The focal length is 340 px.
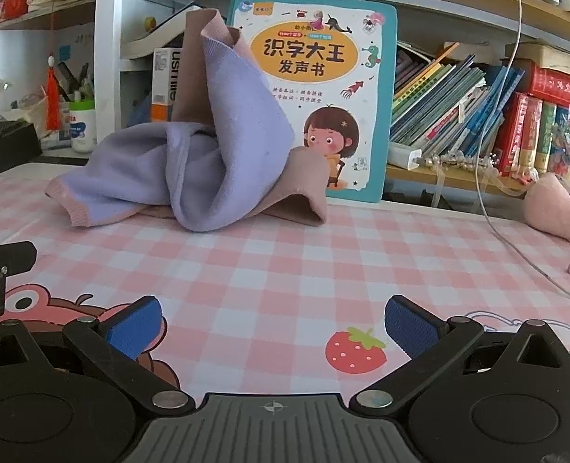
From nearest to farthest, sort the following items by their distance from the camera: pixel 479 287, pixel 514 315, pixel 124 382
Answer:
pixel 124 382 → pixel 514 315 → pixel 479 287

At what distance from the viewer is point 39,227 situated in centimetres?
30.5

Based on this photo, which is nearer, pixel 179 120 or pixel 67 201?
pixel 67 201

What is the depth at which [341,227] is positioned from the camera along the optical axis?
0.365 metres

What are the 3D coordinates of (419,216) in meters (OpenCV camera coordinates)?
(0.168, -0.018, 0.412)

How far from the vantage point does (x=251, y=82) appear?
1.128 feet

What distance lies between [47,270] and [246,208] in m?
0.192

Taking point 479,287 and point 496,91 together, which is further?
point 496,91

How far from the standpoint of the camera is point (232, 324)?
218 millimetres

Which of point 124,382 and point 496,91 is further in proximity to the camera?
point 496,91

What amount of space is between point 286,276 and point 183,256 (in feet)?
0.293

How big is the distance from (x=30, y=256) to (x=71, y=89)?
2.183 ft

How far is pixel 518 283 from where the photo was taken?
27.8cm

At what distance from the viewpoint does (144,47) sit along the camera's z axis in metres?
0.453

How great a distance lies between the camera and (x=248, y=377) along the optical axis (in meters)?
0.179

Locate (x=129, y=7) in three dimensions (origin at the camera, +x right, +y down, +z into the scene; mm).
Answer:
(-265, -385, 464)

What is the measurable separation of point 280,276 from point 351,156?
229 mm

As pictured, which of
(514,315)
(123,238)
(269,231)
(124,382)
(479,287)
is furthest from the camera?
(269,231)

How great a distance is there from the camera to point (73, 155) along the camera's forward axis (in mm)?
567

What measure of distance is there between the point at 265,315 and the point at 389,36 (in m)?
0.402

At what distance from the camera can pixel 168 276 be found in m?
0.258

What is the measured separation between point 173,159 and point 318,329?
0.705ft

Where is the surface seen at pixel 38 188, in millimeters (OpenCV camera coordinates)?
(-351, -57, 404)
